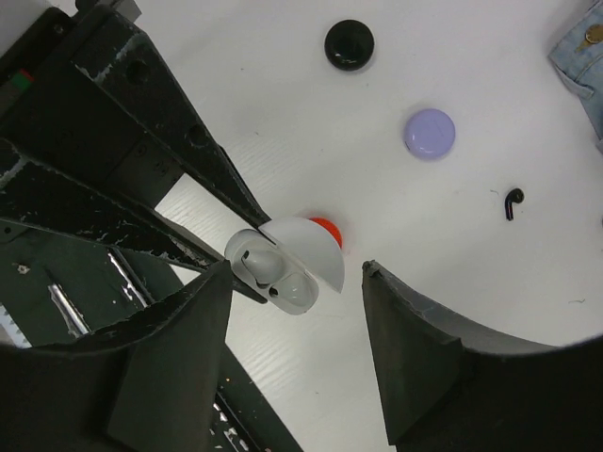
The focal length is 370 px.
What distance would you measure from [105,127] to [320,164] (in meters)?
0.253

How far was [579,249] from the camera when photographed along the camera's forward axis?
364 mm

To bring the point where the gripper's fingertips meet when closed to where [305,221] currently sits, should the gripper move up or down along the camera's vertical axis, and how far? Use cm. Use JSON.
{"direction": "up", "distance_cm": 1.9}

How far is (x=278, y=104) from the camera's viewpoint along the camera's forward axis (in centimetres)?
36.9

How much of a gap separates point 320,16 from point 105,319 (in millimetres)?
373

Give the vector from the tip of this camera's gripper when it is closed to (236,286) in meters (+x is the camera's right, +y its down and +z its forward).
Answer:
(-0.028, 0.010, 0.017)

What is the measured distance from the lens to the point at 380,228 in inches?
14.37

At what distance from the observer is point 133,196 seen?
172mm

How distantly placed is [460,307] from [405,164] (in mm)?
152

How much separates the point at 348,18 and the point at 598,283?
36.7 centimetres

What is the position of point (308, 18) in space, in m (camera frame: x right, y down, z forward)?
(0.007, -0.213, 0.373)

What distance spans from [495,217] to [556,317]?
0.117 metres

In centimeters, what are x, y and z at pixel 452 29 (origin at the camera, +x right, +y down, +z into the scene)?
(15.5, -20.2, 37.3)

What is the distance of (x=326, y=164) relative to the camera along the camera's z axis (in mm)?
367

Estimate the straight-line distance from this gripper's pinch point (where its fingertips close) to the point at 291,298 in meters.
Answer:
0.019

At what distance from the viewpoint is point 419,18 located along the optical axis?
0.373 meters

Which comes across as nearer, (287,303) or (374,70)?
(287,303)

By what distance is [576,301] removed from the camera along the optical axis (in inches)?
14.25

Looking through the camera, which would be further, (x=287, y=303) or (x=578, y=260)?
(x=578, y=260)

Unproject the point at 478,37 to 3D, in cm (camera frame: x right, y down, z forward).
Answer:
(18.1, -19.4, 37.2)

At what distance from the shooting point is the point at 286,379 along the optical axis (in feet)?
1.183

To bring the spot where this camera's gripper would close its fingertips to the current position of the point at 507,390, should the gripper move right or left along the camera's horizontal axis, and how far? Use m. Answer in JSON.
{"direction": "right", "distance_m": 0.031}

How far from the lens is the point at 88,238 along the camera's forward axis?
128mm

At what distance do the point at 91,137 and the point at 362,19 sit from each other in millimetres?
332

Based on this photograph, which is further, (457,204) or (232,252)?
(457,204)
